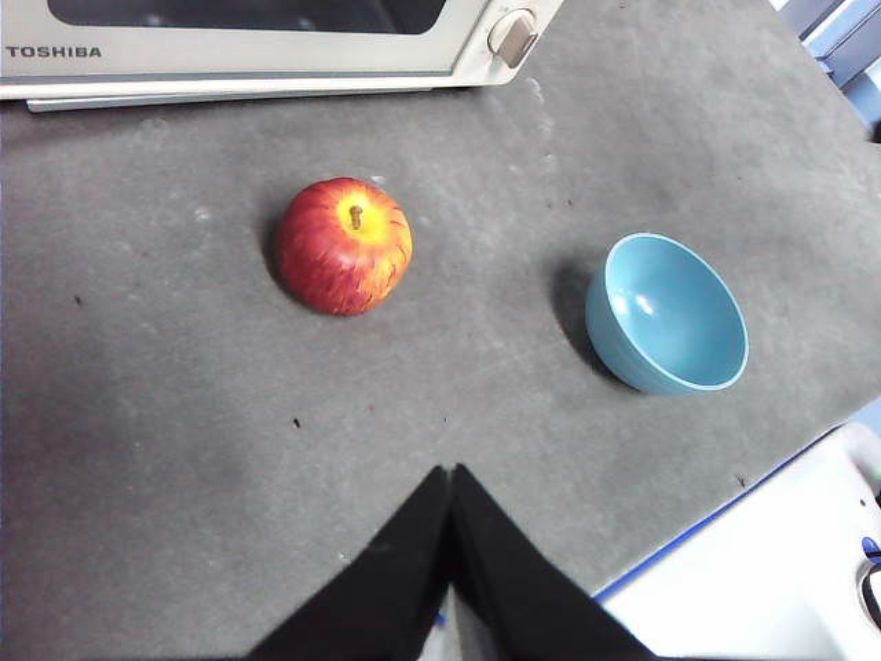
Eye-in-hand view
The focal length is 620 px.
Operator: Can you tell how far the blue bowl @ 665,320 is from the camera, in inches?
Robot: I'd estimate 19 in.
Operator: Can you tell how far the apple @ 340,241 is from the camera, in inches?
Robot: I'd estimate 13 in.
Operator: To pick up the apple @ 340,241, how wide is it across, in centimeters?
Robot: Looks like 7 cm.
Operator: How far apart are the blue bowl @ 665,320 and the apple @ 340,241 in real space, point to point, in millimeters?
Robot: 275 mm or so.
